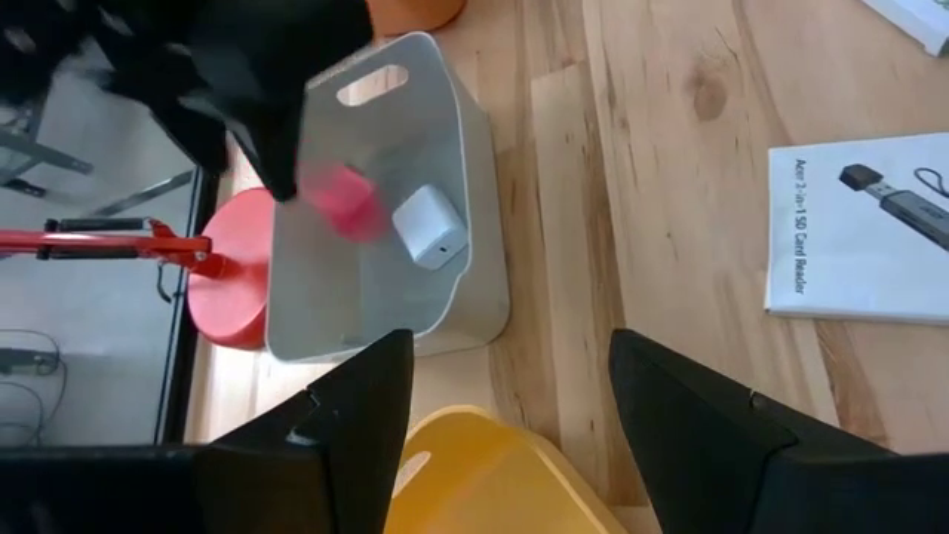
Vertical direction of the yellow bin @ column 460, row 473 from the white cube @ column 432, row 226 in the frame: down
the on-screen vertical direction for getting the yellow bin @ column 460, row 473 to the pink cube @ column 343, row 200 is up
